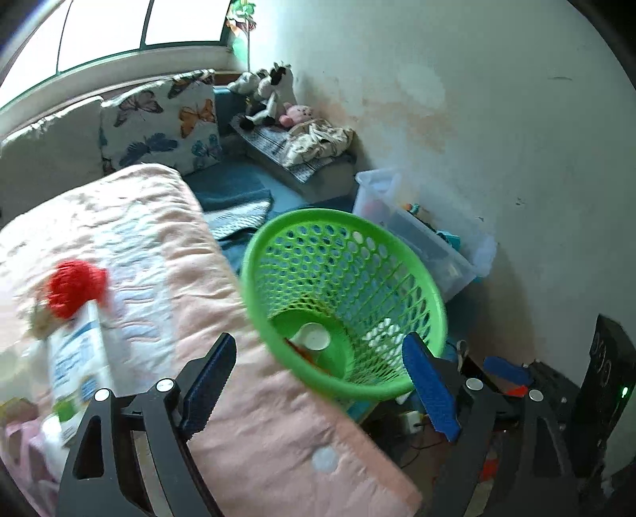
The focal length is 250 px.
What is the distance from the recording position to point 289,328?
0.467 metres

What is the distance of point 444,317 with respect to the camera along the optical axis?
0.961ft

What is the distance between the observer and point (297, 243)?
36.4cm

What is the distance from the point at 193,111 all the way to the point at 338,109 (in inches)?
25.37

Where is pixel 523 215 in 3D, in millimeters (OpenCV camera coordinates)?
(663, -177, 565)

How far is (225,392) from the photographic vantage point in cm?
17.2

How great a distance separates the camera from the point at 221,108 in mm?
966

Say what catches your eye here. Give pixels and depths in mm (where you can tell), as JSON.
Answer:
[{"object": "red net ball", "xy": [74, 288]}, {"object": "wrapper", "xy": [306, 354]}, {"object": "cup", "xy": [314, 336], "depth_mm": 399}, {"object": "pink blanket", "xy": [247, 398], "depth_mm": 173}, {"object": "milk carton", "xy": [78, 358]}, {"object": "green plastic basket", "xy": [254, 258], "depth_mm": 257}]

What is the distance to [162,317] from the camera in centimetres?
19.9

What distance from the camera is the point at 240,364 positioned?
191 mm

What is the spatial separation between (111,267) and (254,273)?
180 mm

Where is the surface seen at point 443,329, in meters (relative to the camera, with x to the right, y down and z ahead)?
(0.162, 0.075, 0.278)

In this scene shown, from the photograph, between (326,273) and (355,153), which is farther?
(355,153)

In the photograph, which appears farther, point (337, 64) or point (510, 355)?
point (337, 64)

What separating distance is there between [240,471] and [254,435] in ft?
0.111

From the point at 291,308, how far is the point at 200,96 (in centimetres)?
102.1

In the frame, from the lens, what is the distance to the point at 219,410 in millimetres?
160

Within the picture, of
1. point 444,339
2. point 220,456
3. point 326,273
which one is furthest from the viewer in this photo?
point 326,273
